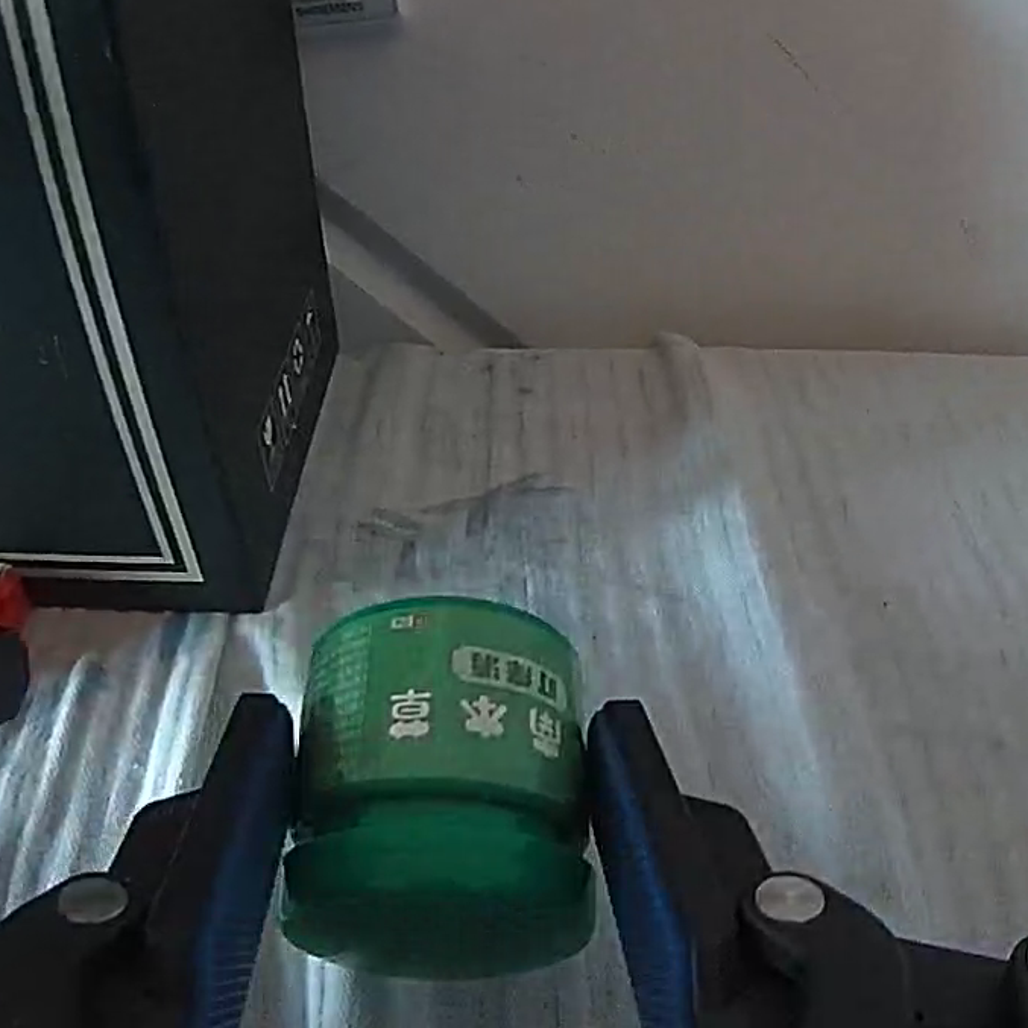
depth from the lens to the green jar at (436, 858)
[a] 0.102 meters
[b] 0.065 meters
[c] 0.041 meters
[a]

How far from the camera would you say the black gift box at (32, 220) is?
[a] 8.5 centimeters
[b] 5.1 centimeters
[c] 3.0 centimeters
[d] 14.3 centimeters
[d]

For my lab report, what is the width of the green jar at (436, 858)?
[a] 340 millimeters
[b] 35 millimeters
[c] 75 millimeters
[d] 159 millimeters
[b]

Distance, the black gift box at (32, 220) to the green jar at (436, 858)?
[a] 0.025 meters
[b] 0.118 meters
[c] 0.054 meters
[b]

